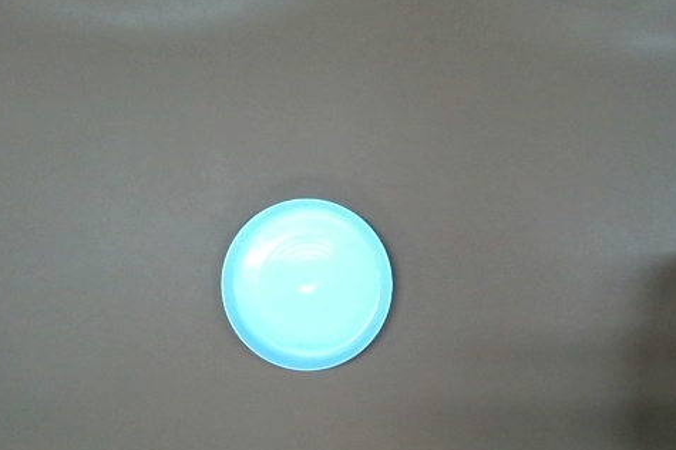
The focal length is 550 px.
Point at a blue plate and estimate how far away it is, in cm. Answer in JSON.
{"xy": [306, 285], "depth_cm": 61.2}
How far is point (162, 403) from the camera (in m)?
0.63
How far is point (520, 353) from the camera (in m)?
0.61
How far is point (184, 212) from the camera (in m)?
0.62
